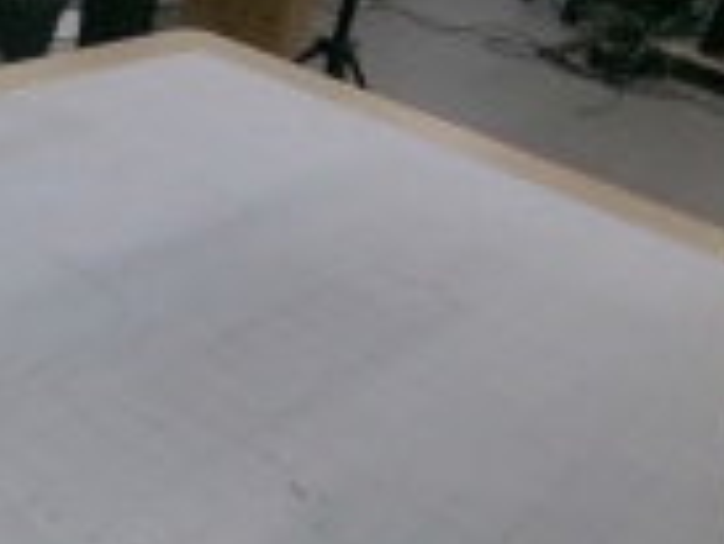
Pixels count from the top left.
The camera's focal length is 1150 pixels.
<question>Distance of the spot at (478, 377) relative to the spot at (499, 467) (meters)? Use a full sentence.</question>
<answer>From the spot at (499, 467) to the spot at (478, 377) it is 0.067 m.</answer>
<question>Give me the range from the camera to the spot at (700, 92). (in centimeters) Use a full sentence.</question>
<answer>The spot at (700, 92) has a depth from the camera of 374.3 cm.</answer>
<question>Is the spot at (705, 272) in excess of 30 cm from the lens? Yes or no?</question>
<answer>yes</answer>
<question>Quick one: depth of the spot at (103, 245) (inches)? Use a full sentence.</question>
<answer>Relative to the camera, the spot at (103, 245) sits at a depth of 21.6 in.</answer>
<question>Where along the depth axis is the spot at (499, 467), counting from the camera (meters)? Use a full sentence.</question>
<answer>The estimated depth of the spot at (499, 467) from the camera is 0.471 m.</answer>
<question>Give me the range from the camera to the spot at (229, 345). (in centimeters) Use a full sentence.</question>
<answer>The spot at (229, 345) sits 49.7 cm from the camera.</answer>
